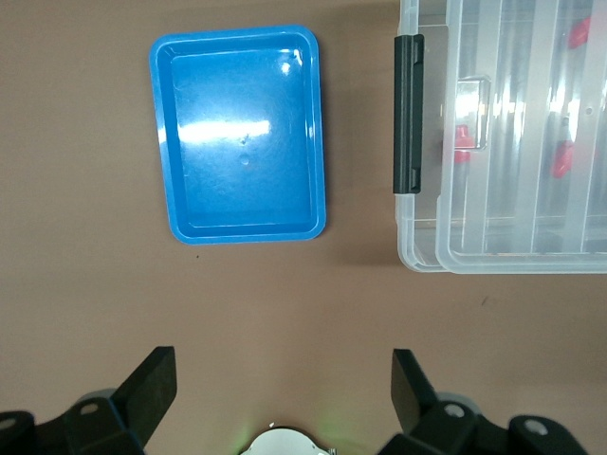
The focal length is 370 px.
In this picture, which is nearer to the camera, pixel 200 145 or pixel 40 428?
pixel 40 428

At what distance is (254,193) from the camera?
630 mm

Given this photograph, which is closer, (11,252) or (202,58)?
(202,58)

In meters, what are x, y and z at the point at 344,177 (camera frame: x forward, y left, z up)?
(0.619, -0.064, 0.091)

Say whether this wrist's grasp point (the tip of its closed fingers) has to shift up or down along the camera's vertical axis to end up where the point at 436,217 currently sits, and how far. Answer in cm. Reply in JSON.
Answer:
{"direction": "up", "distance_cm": 7.9}

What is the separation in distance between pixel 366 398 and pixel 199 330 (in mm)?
347

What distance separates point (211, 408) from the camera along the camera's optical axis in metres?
0.73

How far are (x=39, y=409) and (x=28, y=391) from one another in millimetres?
44

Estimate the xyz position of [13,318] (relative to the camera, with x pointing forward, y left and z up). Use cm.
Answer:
(70.2, 56.4, -16.7)

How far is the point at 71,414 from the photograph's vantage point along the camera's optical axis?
104 millimetres

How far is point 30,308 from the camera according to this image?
2.283 feet

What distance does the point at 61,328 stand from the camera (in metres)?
0.70

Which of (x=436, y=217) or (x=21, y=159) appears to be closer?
(x=436, y=217)

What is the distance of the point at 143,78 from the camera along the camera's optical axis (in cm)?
59.7

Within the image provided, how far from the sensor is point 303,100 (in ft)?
1.95

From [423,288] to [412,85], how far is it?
0.38 metres

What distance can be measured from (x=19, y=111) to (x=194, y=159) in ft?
1.01

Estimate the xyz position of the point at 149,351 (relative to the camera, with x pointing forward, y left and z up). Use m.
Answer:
(0.706, 0.303, -0.231)

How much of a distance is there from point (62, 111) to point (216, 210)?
1.005 feet

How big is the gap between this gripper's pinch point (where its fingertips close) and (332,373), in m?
0.58

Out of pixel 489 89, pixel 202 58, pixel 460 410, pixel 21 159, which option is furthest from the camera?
pixel 21 159

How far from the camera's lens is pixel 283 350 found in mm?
693

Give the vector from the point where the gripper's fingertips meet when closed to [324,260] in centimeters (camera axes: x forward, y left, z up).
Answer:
(48.7, -4.3, 1.2)

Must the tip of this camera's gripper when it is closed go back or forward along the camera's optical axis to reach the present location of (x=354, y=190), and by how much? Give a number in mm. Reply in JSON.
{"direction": "forward", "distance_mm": 459}

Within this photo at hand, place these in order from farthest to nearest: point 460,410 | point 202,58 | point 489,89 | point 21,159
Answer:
point 21,159 > point 202,58 > point 489,89 > point 460,410

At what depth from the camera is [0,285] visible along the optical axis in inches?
27.06

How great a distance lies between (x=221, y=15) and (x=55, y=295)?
58.3cm
